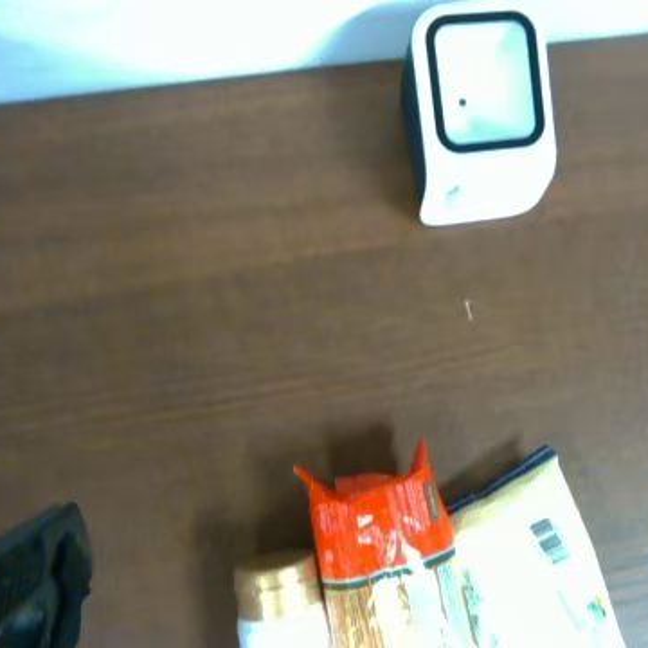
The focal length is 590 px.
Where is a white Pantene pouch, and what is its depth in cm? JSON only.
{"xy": [530, 576], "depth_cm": 34.2}
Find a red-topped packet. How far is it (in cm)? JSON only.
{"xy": [382, 528], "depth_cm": 32.9}
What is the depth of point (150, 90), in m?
0.425
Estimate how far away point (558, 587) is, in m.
0.339
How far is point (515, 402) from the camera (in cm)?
40.4
